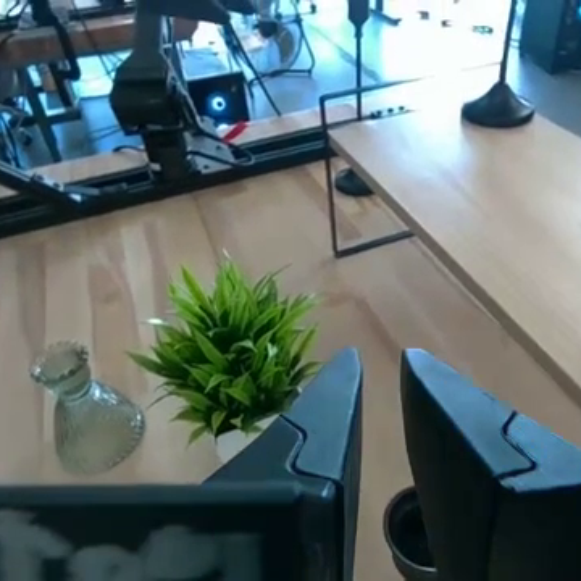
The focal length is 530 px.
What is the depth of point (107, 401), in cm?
41.0
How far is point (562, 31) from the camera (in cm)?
313.6
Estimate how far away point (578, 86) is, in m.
3.118
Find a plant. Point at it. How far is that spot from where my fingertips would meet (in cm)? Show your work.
Where the fingertips would meet: pixel (393, 376), depth ≈ 10.9 cm
Plant: pixel (231, 365), depth ≈ 31.7 cm
Ahead = object depth - fingertip depth = 31.7 - 10.9 = 20.8 cm
Right of the fingertips ≈ -7.7 cm
Down from the fingertips ≈ 2.9 cm
Total distance = √(ahead² + right² + down²) = √(20.8² + (-7.7)² + 2.9²) = 22.4 cm
